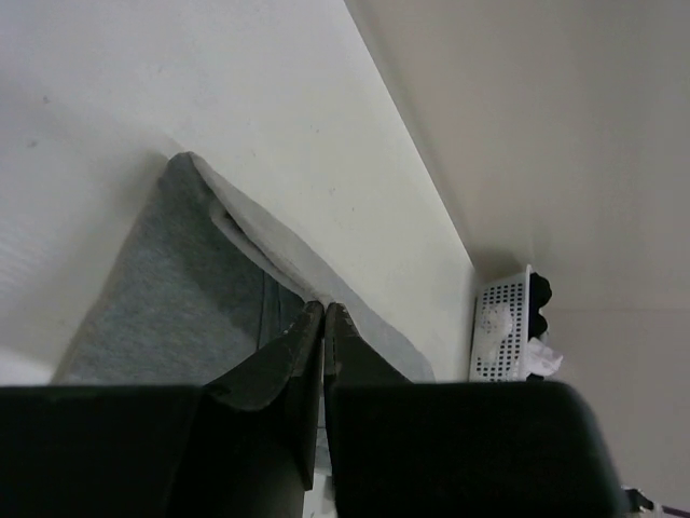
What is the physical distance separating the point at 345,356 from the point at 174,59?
10.04 inches

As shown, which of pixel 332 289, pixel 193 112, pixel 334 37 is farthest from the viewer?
pixel 334 37

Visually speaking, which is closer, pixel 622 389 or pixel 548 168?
pixel 548 168

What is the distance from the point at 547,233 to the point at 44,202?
76.0cm

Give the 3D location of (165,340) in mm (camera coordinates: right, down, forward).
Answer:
(-116, 51, 282)

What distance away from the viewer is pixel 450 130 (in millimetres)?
620

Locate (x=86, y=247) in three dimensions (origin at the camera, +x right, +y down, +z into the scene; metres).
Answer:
(-0.130, -0.009, 0.217)

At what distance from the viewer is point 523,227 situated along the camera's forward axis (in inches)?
29.85

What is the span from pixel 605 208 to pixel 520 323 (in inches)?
9.27

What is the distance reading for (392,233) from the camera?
532mm

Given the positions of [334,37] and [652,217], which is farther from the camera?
[652,217]

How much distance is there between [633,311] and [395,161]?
683 mm

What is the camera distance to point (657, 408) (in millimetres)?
786

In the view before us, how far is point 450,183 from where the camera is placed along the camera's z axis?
0.719 m

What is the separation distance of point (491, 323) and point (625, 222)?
0.279m

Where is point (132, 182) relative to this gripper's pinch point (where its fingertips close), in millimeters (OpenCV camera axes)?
(-113, -64, 90)

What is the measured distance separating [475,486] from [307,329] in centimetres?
8.7

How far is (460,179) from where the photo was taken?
27.59 inches

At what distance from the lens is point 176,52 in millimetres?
269

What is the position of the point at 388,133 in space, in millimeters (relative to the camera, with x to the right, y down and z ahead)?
(66, -169, 539)

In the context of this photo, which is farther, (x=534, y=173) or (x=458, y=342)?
(x=458, y=342)

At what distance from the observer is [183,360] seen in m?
0.294

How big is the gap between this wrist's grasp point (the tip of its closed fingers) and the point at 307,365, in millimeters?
52

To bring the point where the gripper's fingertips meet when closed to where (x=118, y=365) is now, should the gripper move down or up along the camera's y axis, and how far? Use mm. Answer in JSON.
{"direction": "down", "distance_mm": 44}

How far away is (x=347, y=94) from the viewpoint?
0.455 m

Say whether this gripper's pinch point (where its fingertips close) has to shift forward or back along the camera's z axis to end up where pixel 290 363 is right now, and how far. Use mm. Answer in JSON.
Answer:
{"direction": "back", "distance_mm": 59}

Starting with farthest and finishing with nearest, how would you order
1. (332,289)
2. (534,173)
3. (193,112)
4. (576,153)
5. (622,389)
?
1. (622,389)
2. (534,173)
3. (576,153)
4. (332,289)
5. (193,112)
